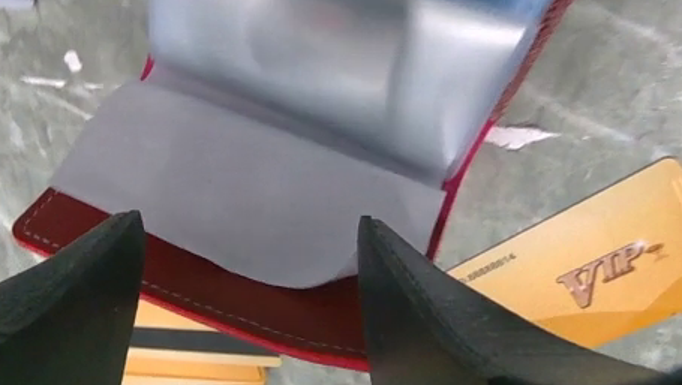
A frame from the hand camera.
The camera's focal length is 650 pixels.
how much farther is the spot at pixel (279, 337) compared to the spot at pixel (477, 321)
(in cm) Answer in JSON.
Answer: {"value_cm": 6.4}
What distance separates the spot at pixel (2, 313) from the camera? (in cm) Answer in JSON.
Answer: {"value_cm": 8.3}
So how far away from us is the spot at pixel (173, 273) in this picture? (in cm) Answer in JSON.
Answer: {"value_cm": 15.9}
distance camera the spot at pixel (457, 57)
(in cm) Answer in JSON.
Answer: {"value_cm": 16.2}
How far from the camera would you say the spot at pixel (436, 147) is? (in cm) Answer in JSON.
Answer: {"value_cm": 18.3}
